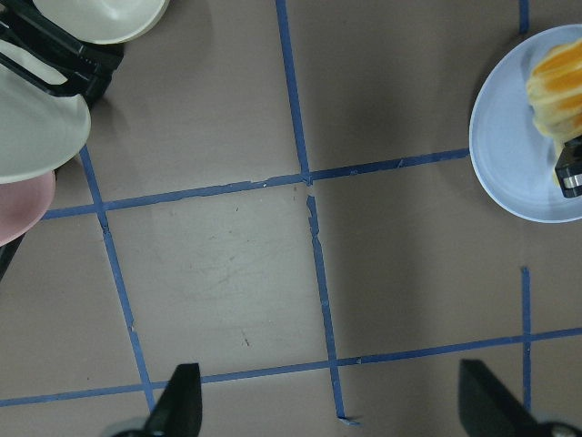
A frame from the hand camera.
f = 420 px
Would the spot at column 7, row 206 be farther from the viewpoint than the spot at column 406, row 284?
No
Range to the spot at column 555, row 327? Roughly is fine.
Close to 20 inches.
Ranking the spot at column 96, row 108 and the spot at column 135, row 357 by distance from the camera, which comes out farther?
The more distant is the spot at column 135, row 357.
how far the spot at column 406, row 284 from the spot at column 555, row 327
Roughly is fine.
Straight line: 8 inches.
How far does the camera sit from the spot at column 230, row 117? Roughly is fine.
The depth is 18 inches.
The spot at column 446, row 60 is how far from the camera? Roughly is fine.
That's 17 inches.
